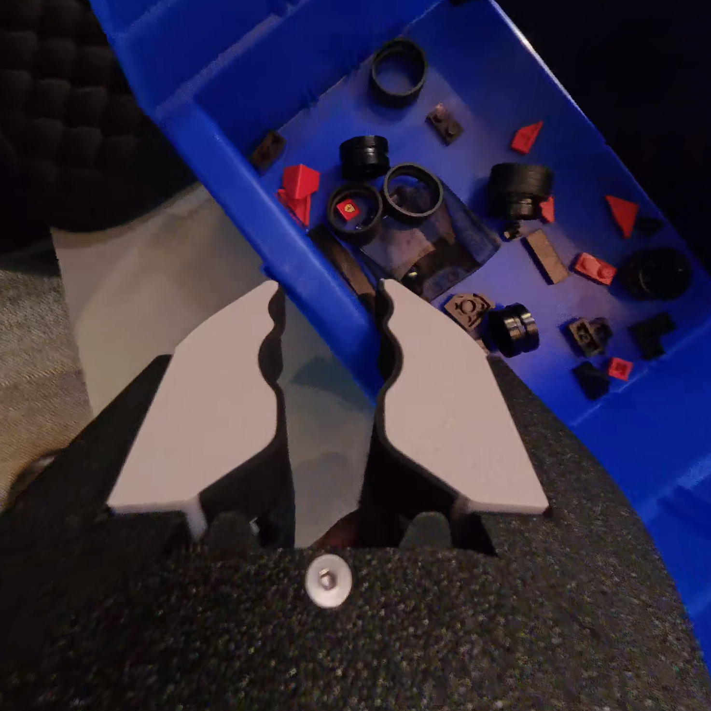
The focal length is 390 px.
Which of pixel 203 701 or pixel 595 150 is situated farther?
pixel 595 150

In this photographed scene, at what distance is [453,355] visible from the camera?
3.78 inches

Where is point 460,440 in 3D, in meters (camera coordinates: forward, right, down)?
(0.077, 0.019, 0.015)

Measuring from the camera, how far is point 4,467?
0.881m

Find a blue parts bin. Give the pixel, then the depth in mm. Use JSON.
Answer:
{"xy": [223, 160], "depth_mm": 115}

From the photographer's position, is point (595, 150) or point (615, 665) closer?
point (615, 665)

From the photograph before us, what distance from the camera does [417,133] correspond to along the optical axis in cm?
16.3

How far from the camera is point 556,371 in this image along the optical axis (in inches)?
7.07

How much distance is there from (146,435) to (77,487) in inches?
0.50

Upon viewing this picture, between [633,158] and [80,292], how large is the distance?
25.0 cm

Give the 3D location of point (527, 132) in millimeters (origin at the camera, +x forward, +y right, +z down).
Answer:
(163, 74, -98)

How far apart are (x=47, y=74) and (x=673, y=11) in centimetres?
22.5

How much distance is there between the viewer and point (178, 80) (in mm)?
108

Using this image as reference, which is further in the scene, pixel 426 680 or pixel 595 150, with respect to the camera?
pixel 595 150

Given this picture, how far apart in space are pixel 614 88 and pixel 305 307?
0.151 meters

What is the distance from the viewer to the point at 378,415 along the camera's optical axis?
80 millimetres

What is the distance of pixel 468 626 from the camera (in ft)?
0.167

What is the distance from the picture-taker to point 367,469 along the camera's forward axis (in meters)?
0.181
